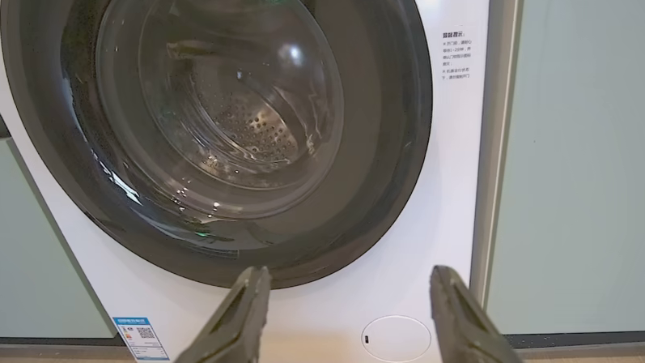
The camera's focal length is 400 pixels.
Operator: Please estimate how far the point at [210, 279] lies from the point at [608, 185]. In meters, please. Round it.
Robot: About 0.56 meters, straight-line.
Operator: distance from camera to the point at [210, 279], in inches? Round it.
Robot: Roughly 23 inches.
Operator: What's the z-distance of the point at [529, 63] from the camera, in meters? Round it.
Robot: Somewhere near 0.45 meters.
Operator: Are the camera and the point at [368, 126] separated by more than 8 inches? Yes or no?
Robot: yes
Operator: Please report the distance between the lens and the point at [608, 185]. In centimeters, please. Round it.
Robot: Depth: 50 centimeters.
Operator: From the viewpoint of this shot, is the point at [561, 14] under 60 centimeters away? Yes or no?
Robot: yes
